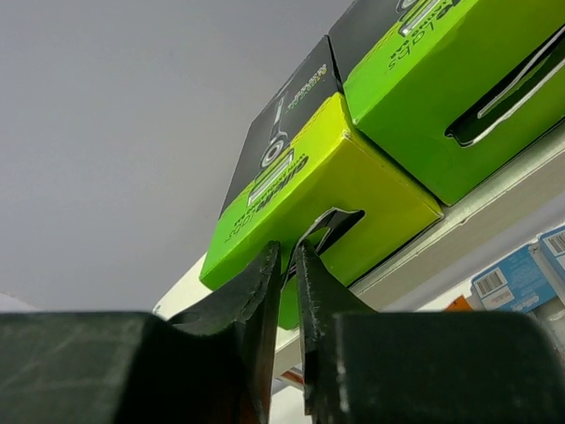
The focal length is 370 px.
the black-and-lime-green box at x=309, y=173 ahead of fingertips along the tool axis: 0.4 inches
the black-and-lime-green box at x=309, y=173 horizontal offset from tool tip: right: 0.3 inches
